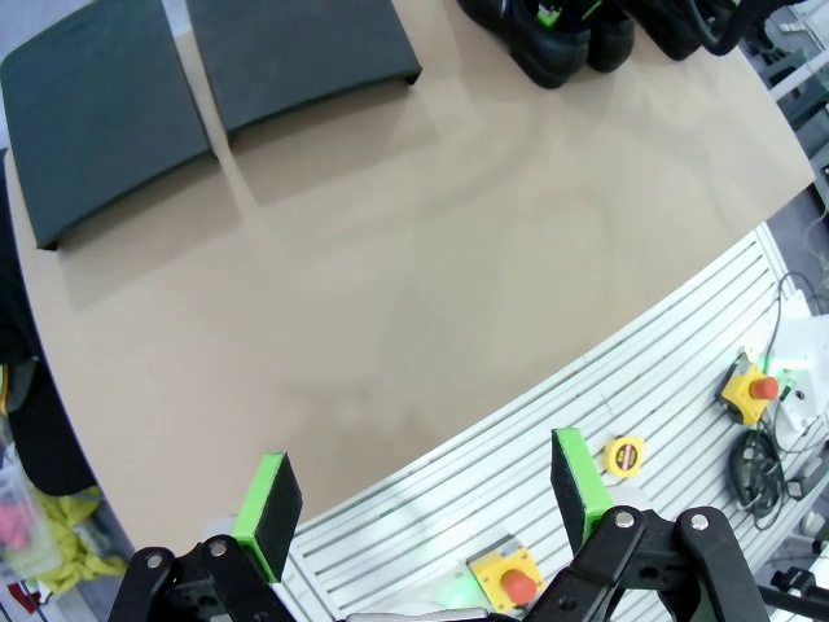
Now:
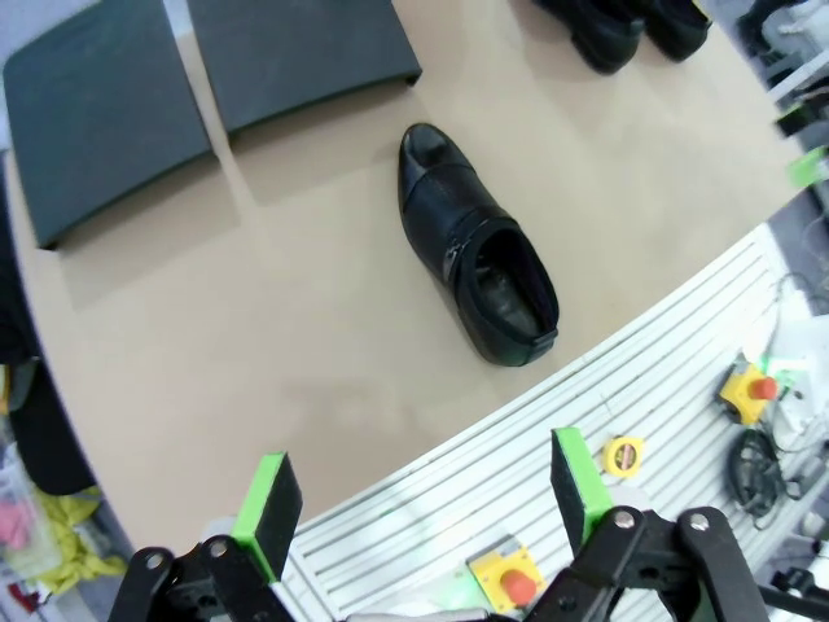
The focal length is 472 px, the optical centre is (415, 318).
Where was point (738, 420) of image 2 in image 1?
[740, 420]
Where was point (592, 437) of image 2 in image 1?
[593, 437]
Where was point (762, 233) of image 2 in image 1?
[762, 233]
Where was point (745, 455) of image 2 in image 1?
[747, 455]
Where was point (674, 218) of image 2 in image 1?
[674, 217]
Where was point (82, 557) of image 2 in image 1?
[82, 557]
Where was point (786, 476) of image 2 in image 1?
[788, 476]
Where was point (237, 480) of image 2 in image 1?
[237, 480]
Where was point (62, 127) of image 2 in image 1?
[62, 127]
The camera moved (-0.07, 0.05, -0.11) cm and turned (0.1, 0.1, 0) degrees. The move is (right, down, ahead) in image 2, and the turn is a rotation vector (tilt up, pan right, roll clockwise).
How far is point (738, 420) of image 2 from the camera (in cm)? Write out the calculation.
Same point in image 1: (740, 420)
Lens distortion: too large to triangulate
Depth by eye ~ 65.1 cm
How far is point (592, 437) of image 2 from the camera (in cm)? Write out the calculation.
Same point in image 1: (593, 437)
Lens distortion: too large to triangulate
Depth by eye ~ 63.5 cm
